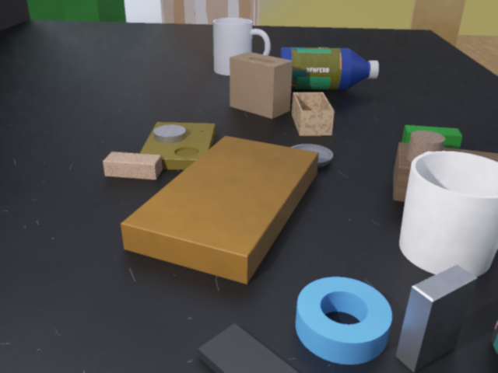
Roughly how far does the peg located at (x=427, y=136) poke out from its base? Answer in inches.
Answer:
Approximately 1.0 inches.
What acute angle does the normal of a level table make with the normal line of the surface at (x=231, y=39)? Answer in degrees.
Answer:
Approximately 90°.
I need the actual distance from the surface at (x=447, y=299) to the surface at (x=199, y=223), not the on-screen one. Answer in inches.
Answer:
Approximately 7.8 inches.
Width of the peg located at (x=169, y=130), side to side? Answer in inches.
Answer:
Approximately 1.5 inches.
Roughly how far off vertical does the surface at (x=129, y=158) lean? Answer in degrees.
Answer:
Approximately 90°.
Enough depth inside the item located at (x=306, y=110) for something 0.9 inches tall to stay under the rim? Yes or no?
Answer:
Yes.
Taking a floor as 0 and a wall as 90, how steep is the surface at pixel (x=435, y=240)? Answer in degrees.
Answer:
Approximately 88°.
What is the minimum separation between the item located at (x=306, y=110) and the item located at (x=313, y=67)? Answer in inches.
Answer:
Approximately 3.6 inches.
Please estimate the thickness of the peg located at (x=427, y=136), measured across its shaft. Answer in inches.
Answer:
Approximately 1.3 inches.
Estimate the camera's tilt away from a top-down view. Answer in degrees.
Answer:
Approximately 61°.
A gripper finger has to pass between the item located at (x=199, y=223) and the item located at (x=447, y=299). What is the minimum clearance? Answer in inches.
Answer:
Approximately 4.7 inches.
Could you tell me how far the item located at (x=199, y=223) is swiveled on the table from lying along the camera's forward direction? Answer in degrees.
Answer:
Approximately 22°.
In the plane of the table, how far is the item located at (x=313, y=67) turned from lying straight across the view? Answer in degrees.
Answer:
Approximately 0°.
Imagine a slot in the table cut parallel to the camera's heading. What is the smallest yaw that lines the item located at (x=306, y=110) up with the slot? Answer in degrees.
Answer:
Approximately 3°.
